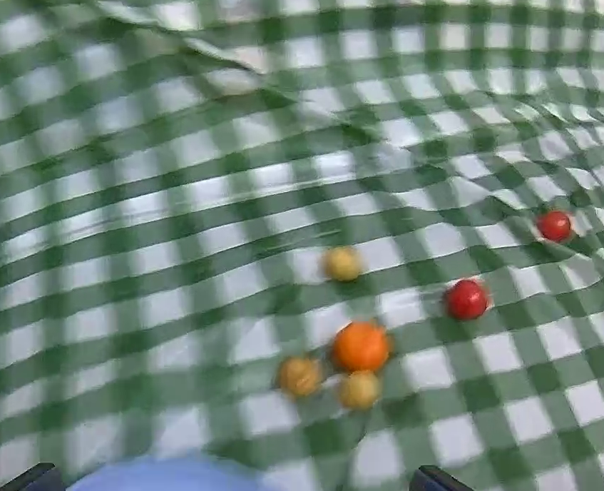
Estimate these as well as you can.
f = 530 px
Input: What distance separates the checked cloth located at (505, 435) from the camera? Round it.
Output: 33 cm
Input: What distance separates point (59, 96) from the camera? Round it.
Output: 46 cm
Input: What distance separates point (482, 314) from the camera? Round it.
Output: 40 cm
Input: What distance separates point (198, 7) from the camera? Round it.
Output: 48 cm
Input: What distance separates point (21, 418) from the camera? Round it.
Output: 31 cm
